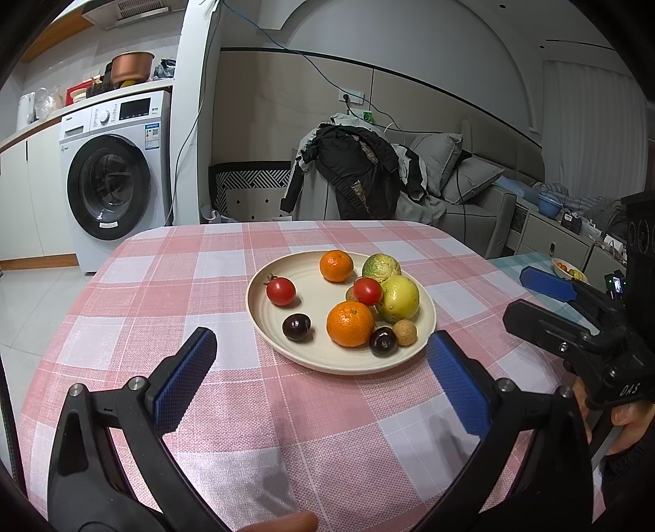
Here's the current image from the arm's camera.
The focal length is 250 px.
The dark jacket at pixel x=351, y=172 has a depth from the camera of 34.3in.
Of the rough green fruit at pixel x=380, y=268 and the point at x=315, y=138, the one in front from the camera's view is the rough green fruit at pixel x=380, y=268.
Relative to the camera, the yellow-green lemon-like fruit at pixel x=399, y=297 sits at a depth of 9.1in.
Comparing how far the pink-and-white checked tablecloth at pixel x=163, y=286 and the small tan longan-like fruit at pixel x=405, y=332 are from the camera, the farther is the pink-and-white checked tablecloth.
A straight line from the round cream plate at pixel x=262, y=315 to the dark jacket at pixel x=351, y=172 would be 29.3in long.
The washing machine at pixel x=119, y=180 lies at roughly 36.9in from the camera.
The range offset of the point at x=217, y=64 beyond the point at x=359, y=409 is 35.9in.
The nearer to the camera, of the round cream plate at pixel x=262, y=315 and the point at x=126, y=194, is the round cream plate at pixel x=262, y=315.
